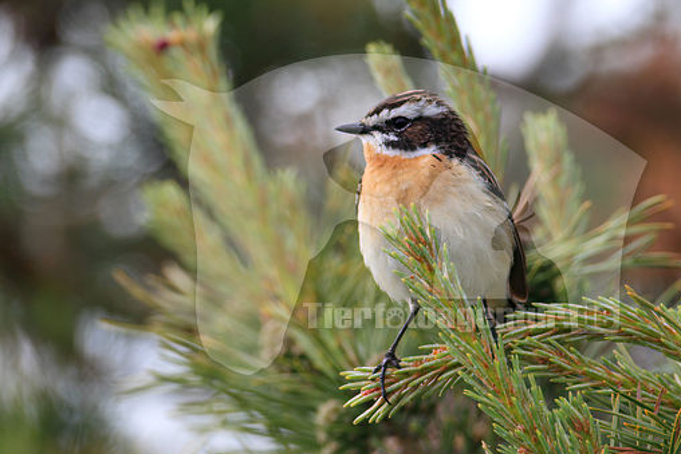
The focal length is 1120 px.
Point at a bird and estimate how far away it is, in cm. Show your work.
Pixel: (443, 192)
Endpoints: (394, 95), (493, 334)
Size in pixels = sqrt((493 - 394)^2 + (334 - 95)^2) = 259 px
Actual size: about 9.4 cm
Depth = focal length * actual size / size in pixels = 1120 * 9.4 / 259 = 40.6 cm
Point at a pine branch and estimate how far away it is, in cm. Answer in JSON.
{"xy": [492, 370], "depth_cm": 33.8}
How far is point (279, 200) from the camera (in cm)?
43.8
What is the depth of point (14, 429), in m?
0.560
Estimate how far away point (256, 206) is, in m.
0.442
